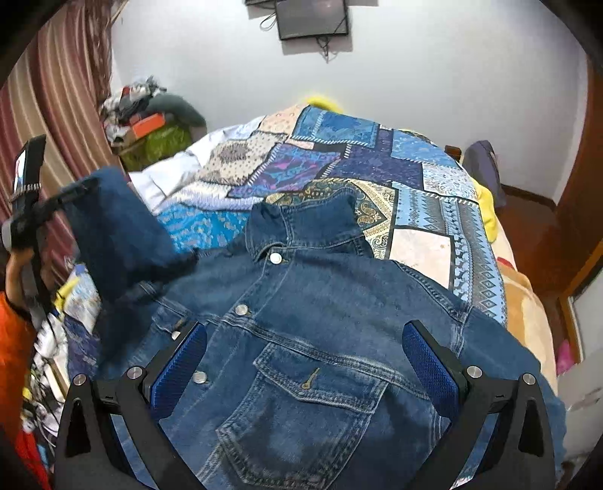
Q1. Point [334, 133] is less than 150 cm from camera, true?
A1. Yep

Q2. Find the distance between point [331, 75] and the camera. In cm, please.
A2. It's roughly 110.2 cm from the lens.

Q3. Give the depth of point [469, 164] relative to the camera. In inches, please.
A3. Estimated at 44.0 in.

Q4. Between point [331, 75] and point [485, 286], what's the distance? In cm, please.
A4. Roughly 142.8 cm.

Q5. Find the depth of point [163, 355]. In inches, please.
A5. The depth is 2.9 in.

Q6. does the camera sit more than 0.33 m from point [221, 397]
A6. Nope

